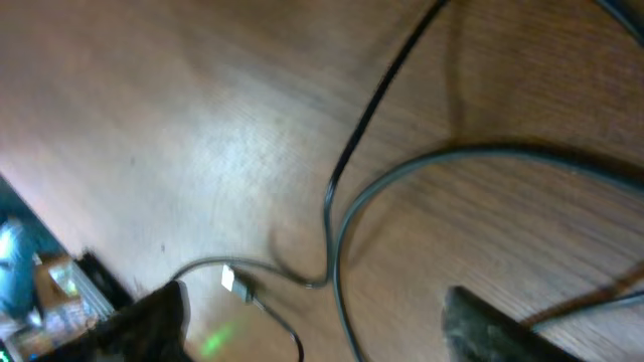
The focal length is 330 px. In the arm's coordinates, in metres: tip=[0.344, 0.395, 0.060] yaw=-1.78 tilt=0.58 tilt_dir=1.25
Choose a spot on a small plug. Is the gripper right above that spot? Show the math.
Small plug: pixel (237, 282)
Spot straight below the gripper: (399, 214)
Offset right in the picture: about -0.114 m
Offset up in the picture: about -0.089 m
Picture right, in the arm's axes = (cos(yaw), sin(yaw)) = (cos(-1.78), sin(-1.78)) = (-0.208, -0.978)
Picture up, in the arm's axes = (-sin(yaw), cos(yaw)) = (0.978, -0.208)
Move = offset right * picture right + offset up * picture up = -0.114 * (-0.208, -0.978) + (-0.089) * (0.978, -0.208) = (-0.063, 0.130) m
New position = tip + move = (0.344, 0.395) + (-0.063, 0.130) = (0.281, 0.525) m
Distance to move = sqrt((-0.063)^2 + 0.130^2) = 0.144 m
Lined up (within 0.02 m)? 0.144 >= 0.02, so no
